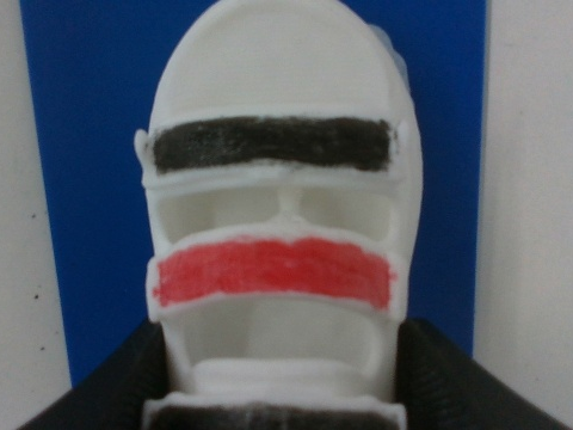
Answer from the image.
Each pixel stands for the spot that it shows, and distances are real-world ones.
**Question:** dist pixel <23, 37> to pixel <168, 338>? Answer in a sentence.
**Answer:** Going straight from pixel <23, 37> to pixel <168, 338> covers 7.9 cm.

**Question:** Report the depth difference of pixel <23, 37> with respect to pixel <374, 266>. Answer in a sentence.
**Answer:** The range offset of pixel <23, 37> beyond pixel <374, 266> is 2.8 cm.

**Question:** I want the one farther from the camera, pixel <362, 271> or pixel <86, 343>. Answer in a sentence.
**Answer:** In this photo, of pixel <362, 271> and pixel <86, 343>, the more distant one is pixel <86, 343>.

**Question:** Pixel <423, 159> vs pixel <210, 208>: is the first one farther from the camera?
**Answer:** yes

